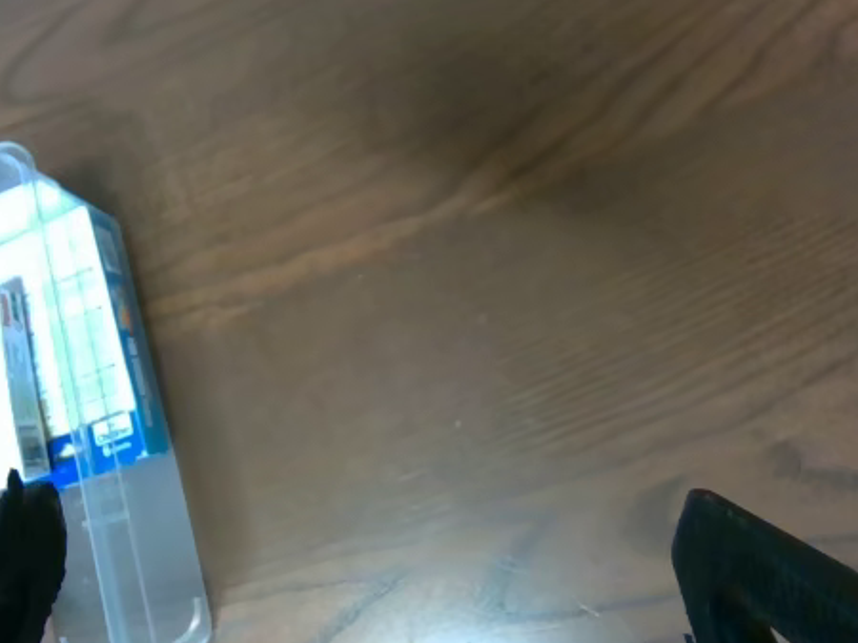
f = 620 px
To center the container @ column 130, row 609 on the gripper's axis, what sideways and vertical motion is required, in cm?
13.1 centimetres left and 21.8 centimetres down
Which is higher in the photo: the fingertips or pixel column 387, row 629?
the fingertips
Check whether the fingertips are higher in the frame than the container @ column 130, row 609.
yes
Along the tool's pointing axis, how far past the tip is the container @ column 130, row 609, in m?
0.166 metres
